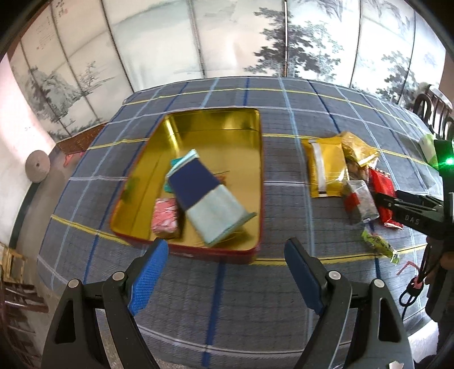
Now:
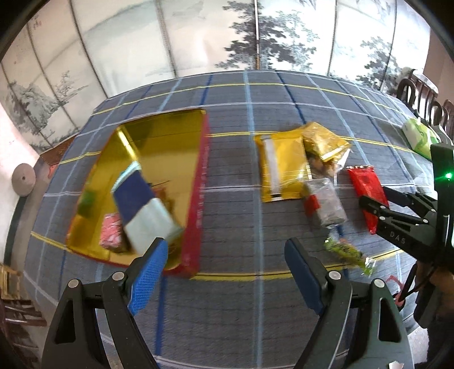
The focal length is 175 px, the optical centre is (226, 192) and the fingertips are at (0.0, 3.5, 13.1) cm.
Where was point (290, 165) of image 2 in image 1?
[333, 167]
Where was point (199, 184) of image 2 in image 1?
[261, 176]
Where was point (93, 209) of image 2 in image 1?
[135, 194]
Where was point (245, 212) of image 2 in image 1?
[297, 205]
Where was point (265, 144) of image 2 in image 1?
[313, 147]
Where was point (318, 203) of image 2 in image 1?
[358, 200]
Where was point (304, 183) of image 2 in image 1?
[344, 184]
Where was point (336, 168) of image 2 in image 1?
[368, 173]
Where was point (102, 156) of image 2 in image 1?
[150, 142]
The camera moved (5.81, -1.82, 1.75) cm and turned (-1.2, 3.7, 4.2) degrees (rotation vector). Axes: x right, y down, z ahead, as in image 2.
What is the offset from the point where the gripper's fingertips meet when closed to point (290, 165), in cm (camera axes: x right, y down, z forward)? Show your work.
In image 1: (333, 167)
Lens distortion: too large to triangulate
Estimated depth ~ 21.5 cm
Right of the camera ~ 8.4 cm
Down from the camera ~ -3.6 cm
From the fingertips = (right, down, depth) - fingertips = (8.4, -3.6, 21.5) - (0.0, 3.5, 13.1) = (8.4, -7.1, 8.4) cm
If I closed now, would that point be between the fingertips? no
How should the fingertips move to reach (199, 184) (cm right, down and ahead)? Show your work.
In image 1: (261, 176)
Lens distortion: small
Without the rotation = (261, 176) rotated by (1.2, -3.7, -4.2) degrees = (248, 170)
Disparity in x = 248 - 199 = 49 px
Pixels from centre = 248 - 226 = 22 px
Depth = (focal length * move right - pixels from centre * move ahead) / disparity = (175 * 5.81 - 22 * 1.75) / 49 = (1016.75 - 38.5) / 49 = 978.25 / 49 = 20.0 cm
Right of the camera = (x - centre x) * depth / focal length = (199 - 226) * 20.0 / 175 = -3.1 cm
Down from the camera = (y - centre y) * depth / focal length = (184 - 192) * 20.0 / 175 = -0.9 cm
From the fingertips = (right, down, depth) - fingertips = (-3.1, -0.9, 20.0) - (0.0, 3.5, 13.1) = (-3.1, -4.4, 6.9) cm
If I closed now, would that point be between the fingertips? no
